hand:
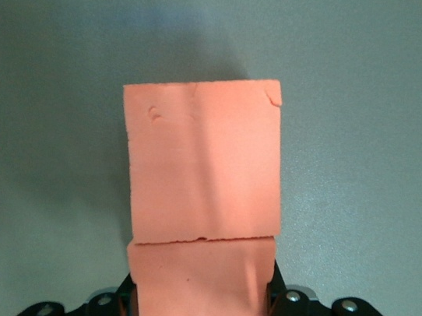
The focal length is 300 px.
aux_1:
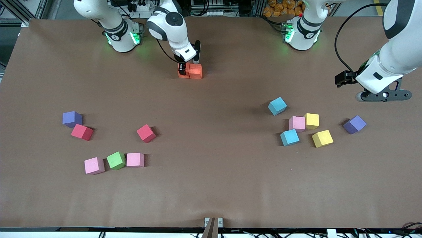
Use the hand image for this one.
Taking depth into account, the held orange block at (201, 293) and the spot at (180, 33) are 13.2 cm apart.
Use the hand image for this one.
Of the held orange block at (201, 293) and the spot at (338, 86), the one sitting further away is the spot at (338, 86).
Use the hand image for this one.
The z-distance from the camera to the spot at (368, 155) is 17.3 cm.
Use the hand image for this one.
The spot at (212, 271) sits 11.9 cm from the camera.
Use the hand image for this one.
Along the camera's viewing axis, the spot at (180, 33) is 16.7 cm out.
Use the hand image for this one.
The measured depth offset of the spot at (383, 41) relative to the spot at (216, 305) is 4.3 cm.
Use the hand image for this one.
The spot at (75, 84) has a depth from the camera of 17.2 cm.
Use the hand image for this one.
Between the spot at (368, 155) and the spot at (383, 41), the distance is 6.5 cm.
